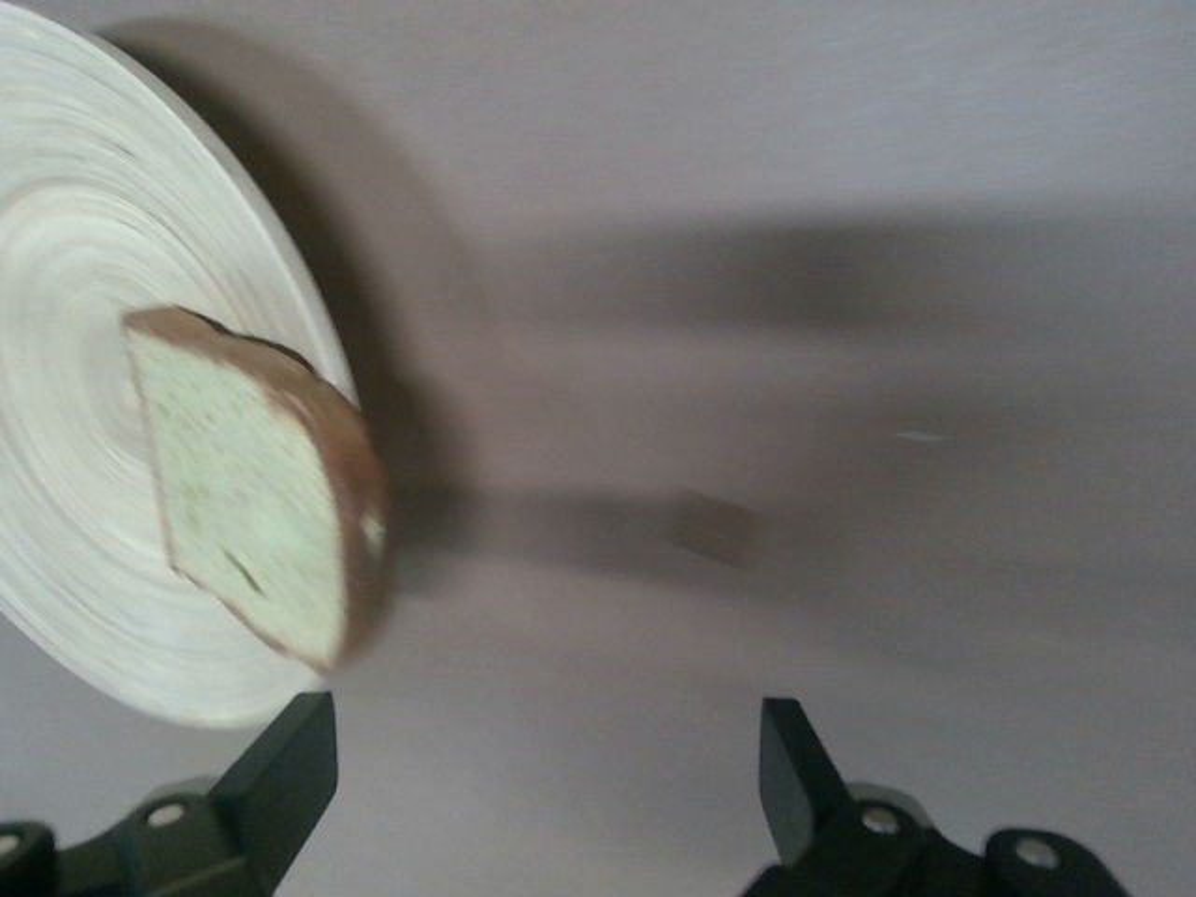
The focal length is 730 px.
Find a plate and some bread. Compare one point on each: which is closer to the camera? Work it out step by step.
Plate: pixel (131, 210), depth ~ 27.4 cm
Bread: pixel (268, 468), depth ~ 24.3 cm
Compare the depths: 24.3 < 27.4
Closer to the camera: bread
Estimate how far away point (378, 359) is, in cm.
27.9
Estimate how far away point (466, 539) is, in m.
0.293
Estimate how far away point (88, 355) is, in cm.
32.2
